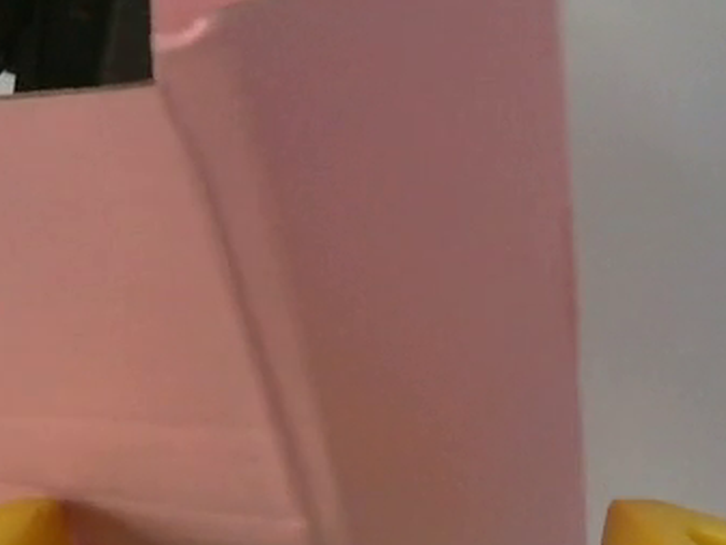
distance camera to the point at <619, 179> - 36 cm.
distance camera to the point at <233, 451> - 8 cm.
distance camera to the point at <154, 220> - 7 cm.
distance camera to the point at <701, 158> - 36 cm.
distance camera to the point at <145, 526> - 9 cm.
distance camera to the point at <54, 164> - 7 cm.
